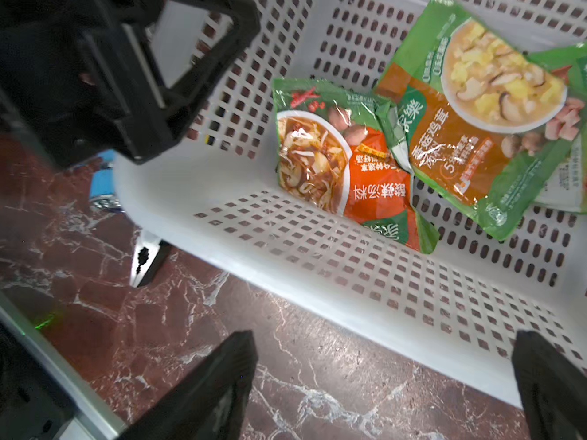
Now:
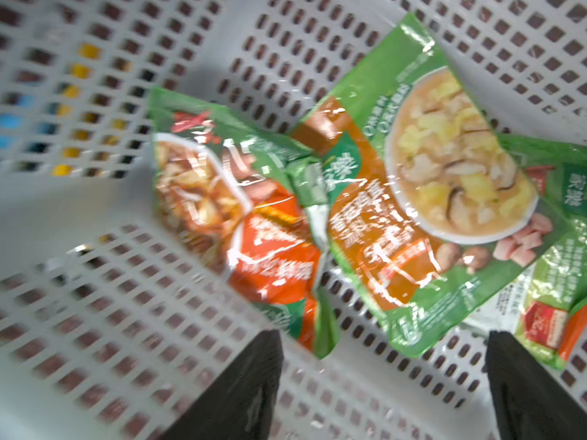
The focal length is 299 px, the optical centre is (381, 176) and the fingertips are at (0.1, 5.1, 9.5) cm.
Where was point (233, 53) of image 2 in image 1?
[314, 55]
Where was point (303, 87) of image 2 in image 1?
[368, 64]
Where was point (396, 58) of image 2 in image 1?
[433, 23]
